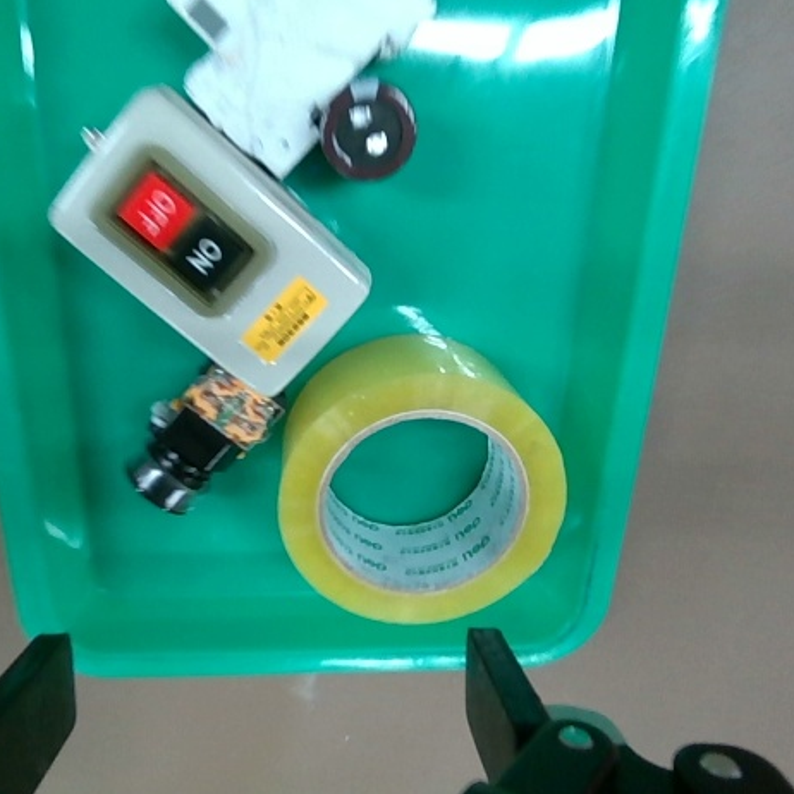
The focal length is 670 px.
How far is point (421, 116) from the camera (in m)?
0.25
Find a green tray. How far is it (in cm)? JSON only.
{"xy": [533, 213], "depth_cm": 26.2}
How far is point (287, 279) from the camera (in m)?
0.22
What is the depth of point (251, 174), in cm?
21.2
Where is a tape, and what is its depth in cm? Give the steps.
Position in the image: (437, 569)
Endpoints: (315, 378), (506, 592)
Apparent span = sqrt((506 - 315)^2 + (592 - 378)^2) = 287 px
True span: about 11.6 cm
Distance = focal length * true span / apparent span = 670 * 11.6 / 287 = 27.1 cm
